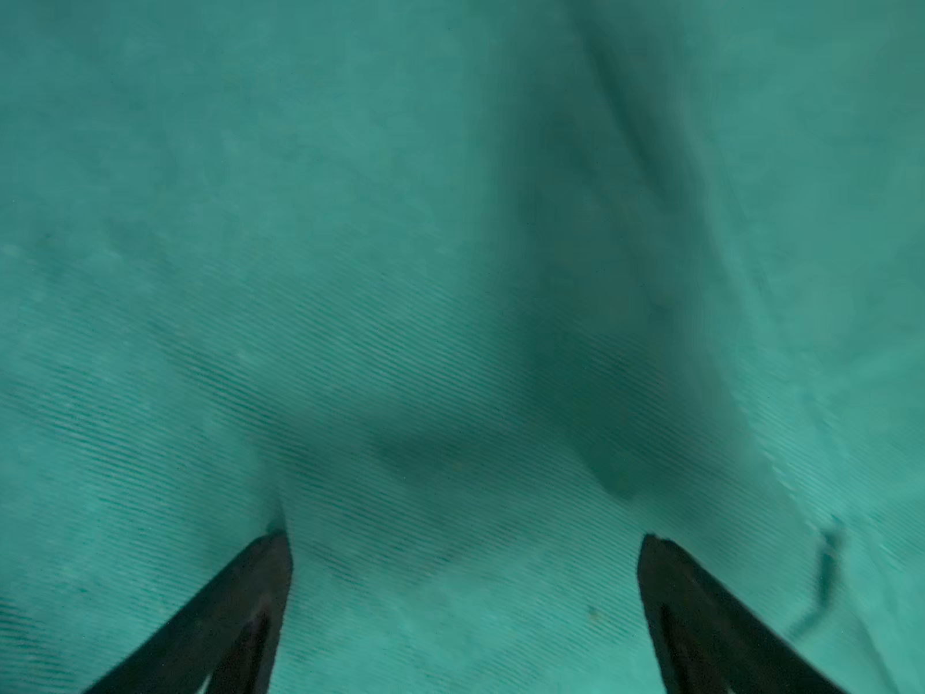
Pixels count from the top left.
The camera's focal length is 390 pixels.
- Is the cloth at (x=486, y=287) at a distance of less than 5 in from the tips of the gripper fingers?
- Yes.
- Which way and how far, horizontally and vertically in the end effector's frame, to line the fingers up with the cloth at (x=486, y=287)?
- 0.1 in right / 2.1 in up.
